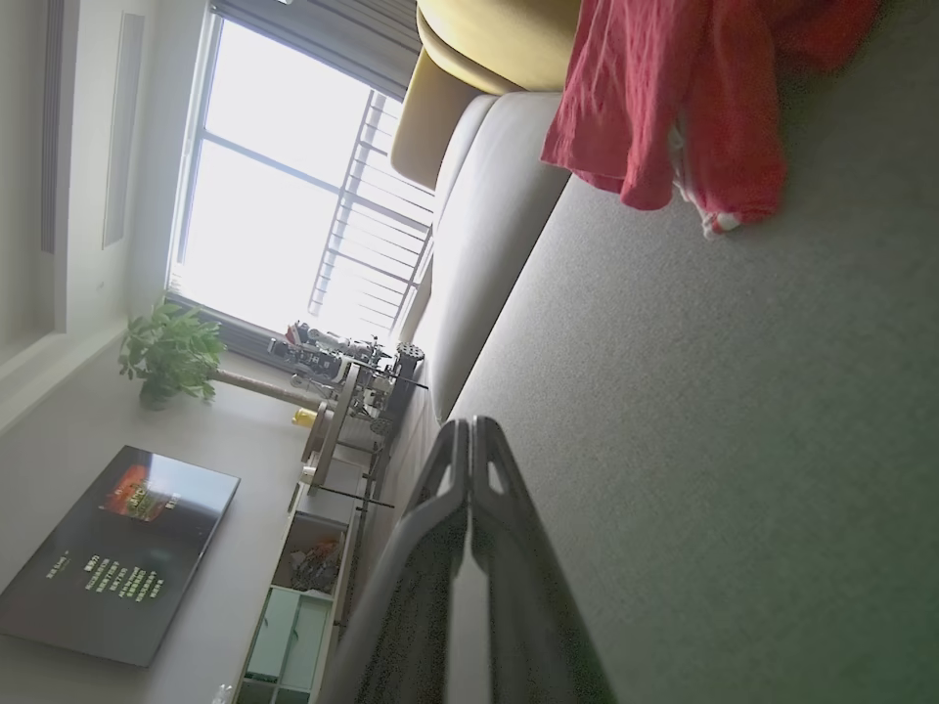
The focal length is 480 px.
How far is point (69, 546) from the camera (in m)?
2.568
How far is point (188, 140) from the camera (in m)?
3.516
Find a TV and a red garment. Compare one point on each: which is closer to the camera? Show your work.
TV: pixel (87, 602), depth ~ 239.1 cm
Red garment: pixel (674, 57), depth ~ 18.2 cm
Compare the depths: 18.2 < 239.1
Closer to the camera: red garment
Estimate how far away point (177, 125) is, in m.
3.360
